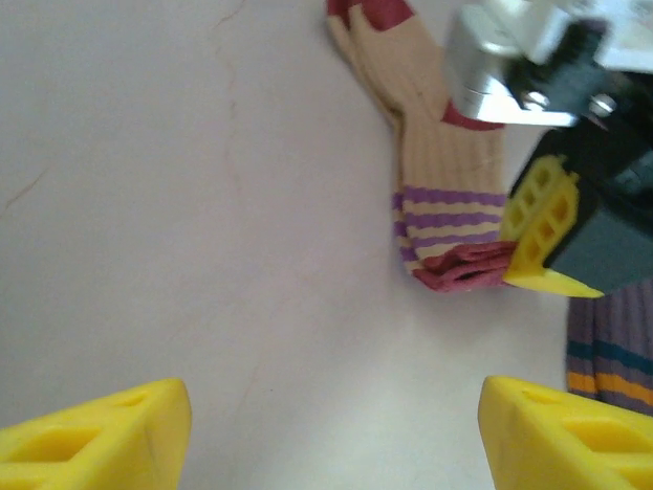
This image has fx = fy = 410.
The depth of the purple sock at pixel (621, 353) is twenty-three centimetres.
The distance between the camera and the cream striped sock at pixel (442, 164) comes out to twenty-nine centimetres.
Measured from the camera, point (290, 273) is twenty-three centimetres away.
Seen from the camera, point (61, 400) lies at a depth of eighteen centimetres.
